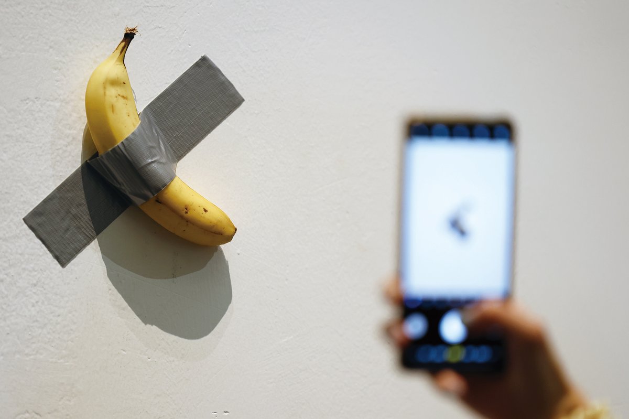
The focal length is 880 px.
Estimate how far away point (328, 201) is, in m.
0.71
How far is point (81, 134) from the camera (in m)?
0.66
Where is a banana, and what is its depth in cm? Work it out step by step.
Position in the image: (119, 126)
Endpoints: (94, 71), (207, 245)
Size in the image = sqrt((207 - 94)^2 + (245 - 71)^2) = 207 px
True size ≈ 15.1 cm
Distance from the camera = focal length * true size / size in the image = 880 * 15.1 / 207 = 64.2 cm
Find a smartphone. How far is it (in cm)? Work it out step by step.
Position in the image: (455, 238)
Endpoints: (449, 368), (461, 120)
Size in the image = sqrt((461 - 449)^2 + (368 - 120)^2) = 248 px
True size ≈ 17.9 cm
Distance from the camera = focal length * true size / size in the image = 880 * 17.9 / 248 = 63.5 cm
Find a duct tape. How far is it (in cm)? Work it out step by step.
Position in the image: (99, 193)
Endpoints: (43, 242), (224, 76)
Size in the image = sqrt((224 - 43)^2 + (242 - 76)^2) = 246 px
True size ≈ 18.6 cm
Distance from the camera = focal length * true size / size in the image = 880 * 18.6 / 246 = 66.5 cm
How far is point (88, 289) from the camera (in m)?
0.66
